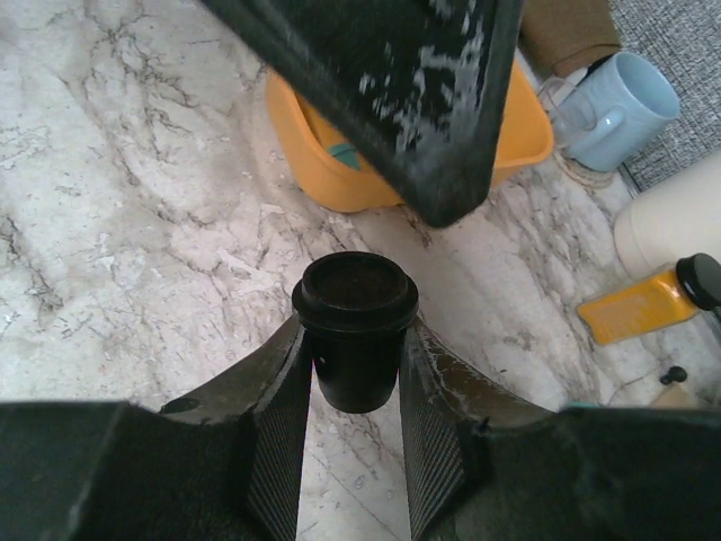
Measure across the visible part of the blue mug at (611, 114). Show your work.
Real size ≈ 13.7 cm
Edge pixels: (566, 153), (660, 73)
Size in the image = √((660 - 566)² + (153 - 73)²) = 123 px
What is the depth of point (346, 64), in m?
0.070
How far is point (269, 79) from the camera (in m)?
0.329
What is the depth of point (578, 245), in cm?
45.2
